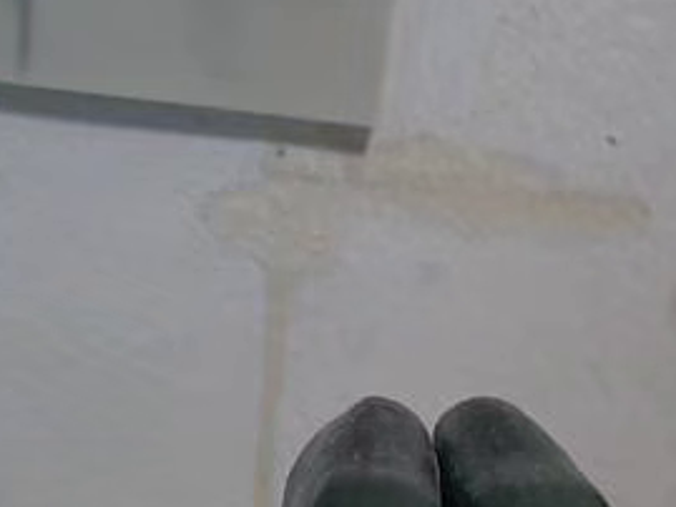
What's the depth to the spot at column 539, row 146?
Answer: 42.9cm
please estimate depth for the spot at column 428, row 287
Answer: 44.4cm
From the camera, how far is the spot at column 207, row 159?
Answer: 42.0cm
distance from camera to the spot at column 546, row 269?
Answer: 44.6cm
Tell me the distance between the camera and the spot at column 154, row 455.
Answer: 46.2cm
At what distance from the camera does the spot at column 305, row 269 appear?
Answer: 43.8cm
